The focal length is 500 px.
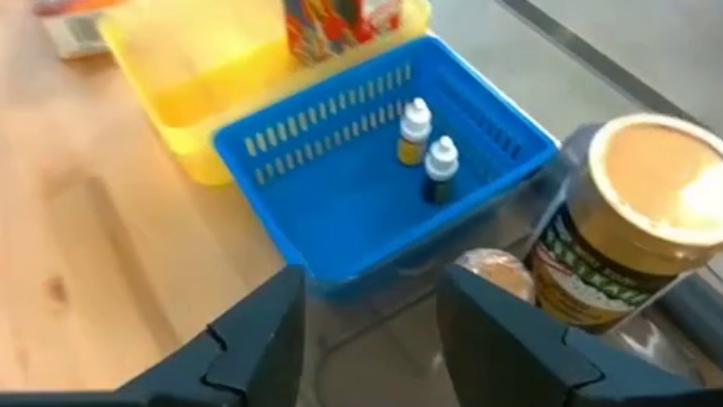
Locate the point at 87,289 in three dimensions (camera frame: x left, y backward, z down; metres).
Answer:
(0.158, -0.282, 0.050)

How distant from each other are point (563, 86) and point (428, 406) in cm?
148.4

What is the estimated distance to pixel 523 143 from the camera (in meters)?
0.281

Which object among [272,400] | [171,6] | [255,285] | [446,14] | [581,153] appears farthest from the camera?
[446,14]

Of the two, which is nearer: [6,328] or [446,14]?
[6,328]

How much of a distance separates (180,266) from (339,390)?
11.7cm

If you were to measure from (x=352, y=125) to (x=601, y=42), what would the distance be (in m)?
1.616

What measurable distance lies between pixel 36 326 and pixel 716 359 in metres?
0.360

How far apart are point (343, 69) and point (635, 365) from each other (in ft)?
0.833

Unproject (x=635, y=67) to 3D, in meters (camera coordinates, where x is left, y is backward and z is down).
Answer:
(-0.844, -1.599, -0.420)

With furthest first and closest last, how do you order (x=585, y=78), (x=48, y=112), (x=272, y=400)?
(x=585, y=78)
(x=48, y=112)
(x=272, y=400)

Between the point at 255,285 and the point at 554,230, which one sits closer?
the point at 554,230

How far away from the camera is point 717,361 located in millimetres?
262

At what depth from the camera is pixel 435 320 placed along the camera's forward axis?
0.276 metres

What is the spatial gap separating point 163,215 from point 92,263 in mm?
50

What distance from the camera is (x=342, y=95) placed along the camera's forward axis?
0.306 meters

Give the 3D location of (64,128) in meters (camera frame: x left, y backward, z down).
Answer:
(0.213, -0.348, -0.054)

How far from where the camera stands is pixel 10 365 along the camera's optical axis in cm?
25.7

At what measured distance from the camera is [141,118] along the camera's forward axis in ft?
1.161

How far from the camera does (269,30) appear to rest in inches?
15.39

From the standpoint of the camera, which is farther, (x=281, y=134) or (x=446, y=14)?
(x=446, y=14)

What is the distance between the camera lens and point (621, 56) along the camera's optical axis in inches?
64.02

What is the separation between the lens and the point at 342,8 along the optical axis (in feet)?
1.026
